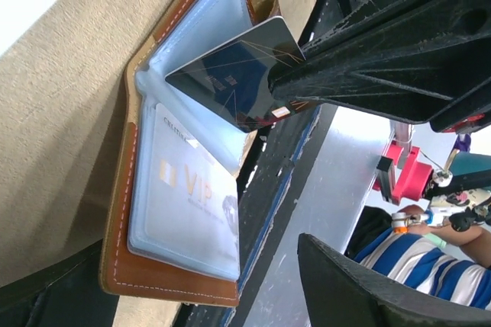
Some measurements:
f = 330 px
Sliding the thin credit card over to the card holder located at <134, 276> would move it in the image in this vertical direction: down.
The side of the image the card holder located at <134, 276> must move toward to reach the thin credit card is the right.
